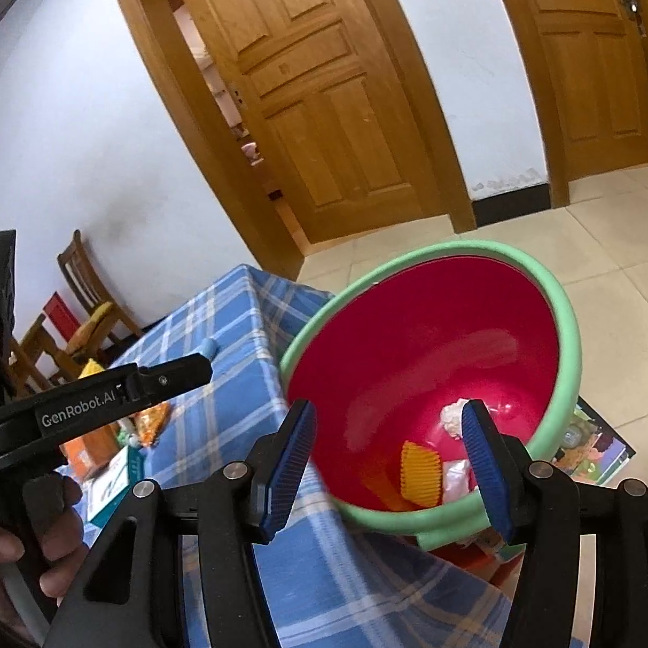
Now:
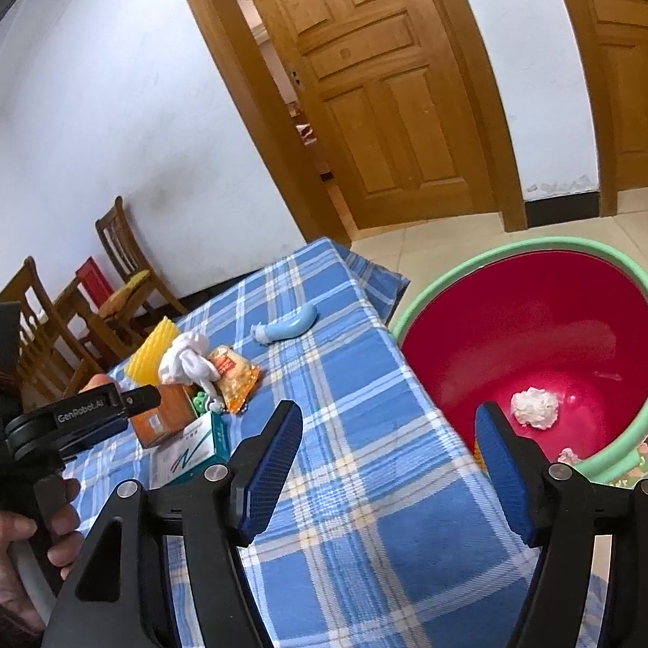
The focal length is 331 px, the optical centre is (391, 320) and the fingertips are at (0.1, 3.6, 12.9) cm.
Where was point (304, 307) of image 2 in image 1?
[205, 341]
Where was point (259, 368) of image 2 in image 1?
[168, 402]
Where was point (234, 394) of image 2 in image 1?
[147, 429]
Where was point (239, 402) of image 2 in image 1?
[151, 436]
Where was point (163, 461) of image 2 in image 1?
[96, 492]
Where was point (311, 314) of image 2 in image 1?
[211, 347]
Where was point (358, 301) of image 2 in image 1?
[252, 331]
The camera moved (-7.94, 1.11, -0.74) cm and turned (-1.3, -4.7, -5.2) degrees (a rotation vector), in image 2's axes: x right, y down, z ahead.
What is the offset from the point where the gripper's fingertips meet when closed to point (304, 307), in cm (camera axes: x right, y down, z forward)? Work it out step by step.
Same point in image 1: (205, 341)
Lens distortion: too large to triangulate
Depth ≈ 31.5 cm
Right of the camera ≈ -8.5 cm
Down from the camera ≈ -1.3 cm
From the fingertips = (right, down, depth) − fingertips = (-8.5, -1.3, 31.5) − (0.1, 3.6, 12.9) = (-8.6, -4.9, 18.6) cm
Would the fingertips close on that exact spot? no
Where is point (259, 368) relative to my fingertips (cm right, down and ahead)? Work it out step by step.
Same point in image 1: (168, 402)
Lens distortion: too large to triangulate
Depth ≈ 28.5 cm
Right of the camera ≈ -12.2 cm
Down from the camera ≈ 4.4 cm
From the fingertips = (right, down, depth) − fingertips = (-12.2, 4.4, 28.5) − (0.1, 3.6, 12.9) = (-12.3, 0.8, 15.6) cm
Would the fingertips close on that exact spot? no
